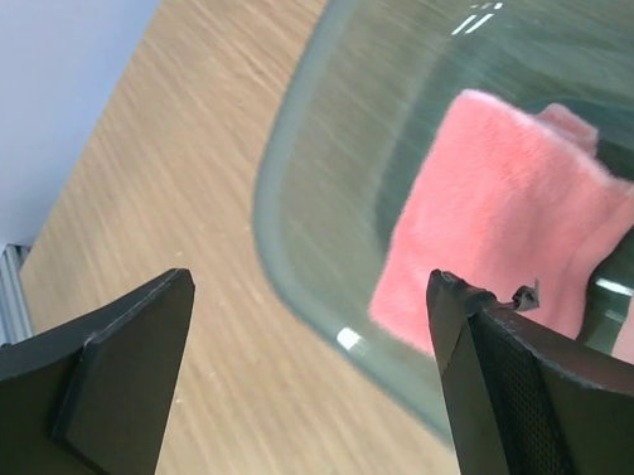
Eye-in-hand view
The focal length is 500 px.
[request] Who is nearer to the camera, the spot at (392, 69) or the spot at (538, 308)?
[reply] The spot at (538, 308) is nearer the lens.
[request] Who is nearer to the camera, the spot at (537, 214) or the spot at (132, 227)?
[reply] The spot at (537, 214) is nearer the lens.
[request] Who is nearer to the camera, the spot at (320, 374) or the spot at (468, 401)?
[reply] The spot at (468, 401) is nearer the lens.
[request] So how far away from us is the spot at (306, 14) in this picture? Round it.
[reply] Estimated at 42 centimetres.
